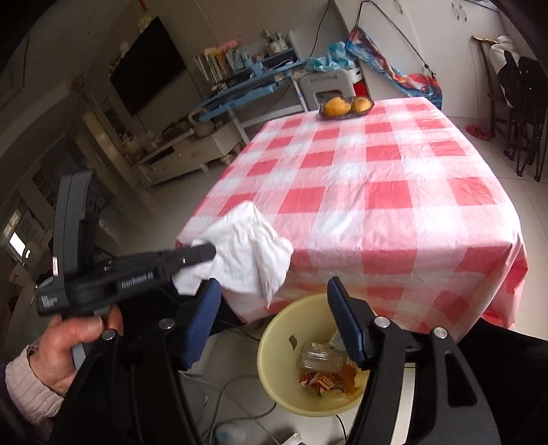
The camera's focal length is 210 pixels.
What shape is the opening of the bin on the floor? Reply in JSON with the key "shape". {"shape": "round"}
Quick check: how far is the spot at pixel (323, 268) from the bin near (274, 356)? 24 centimetres
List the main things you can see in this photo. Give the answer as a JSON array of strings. ["table", "red and white checked tablecloth", "white cloth", "round bin with rubbish in it", "black gripper", "hand", "bowl of round orange-brown items", "blue desk", "patterned bag", "wall-mounted screen", "white cupboard doors"]
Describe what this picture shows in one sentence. A hand-held black gripper is in a room with a table covered by a red and white checked cloth, with a crumpled white cloth near the gripper and an open bin of rubbish below.
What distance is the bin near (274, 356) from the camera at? 33 centimetres
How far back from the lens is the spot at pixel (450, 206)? 15 centimetres
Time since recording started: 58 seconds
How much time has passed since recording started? 58 seconds
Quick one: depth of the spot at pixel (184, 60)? 130 centimetres
